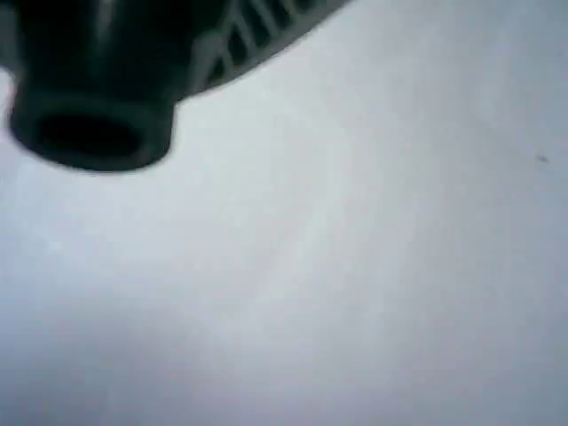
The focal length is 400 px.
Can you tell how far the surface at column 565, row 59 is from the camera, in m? ~0.160 m
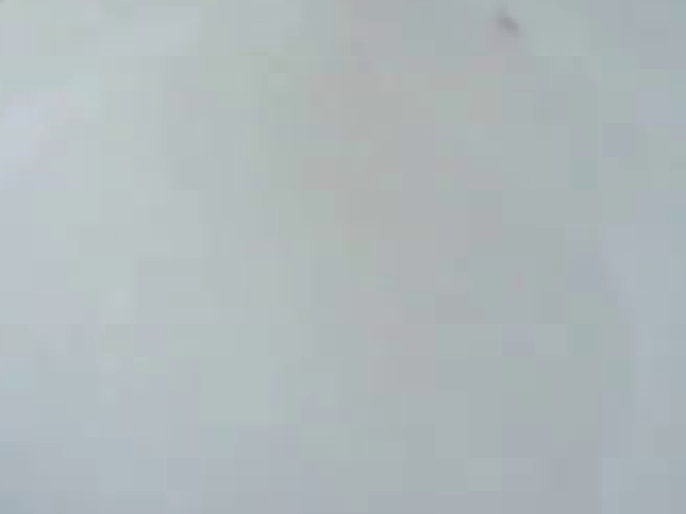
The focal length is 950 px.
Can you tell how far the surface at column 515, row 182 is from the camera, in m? ~0.176 m
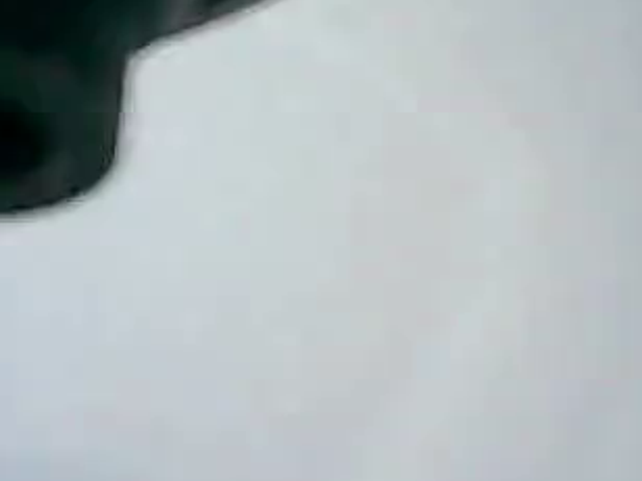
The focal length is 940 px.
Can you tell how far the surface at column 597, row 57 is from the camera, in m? ~0.169 m
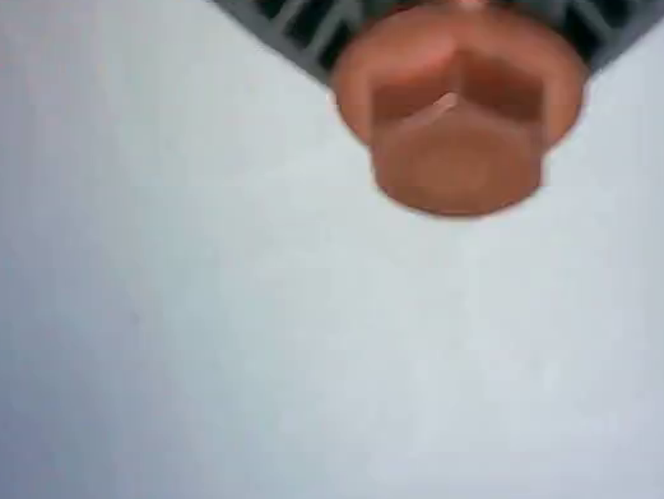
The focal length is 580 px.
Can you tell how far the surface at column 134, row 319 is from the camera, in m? ~0.275 m
